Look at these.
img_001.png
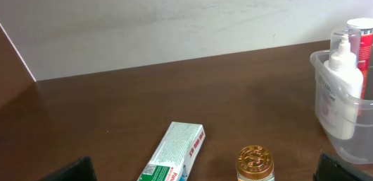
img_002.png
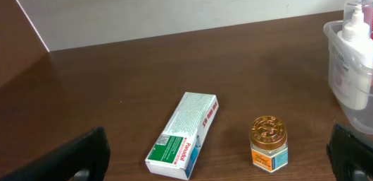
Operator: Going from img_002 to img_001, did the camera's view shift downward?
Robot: no
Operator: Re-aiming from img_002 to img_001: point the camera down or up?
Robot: up
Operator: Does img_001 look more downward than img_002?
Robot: no
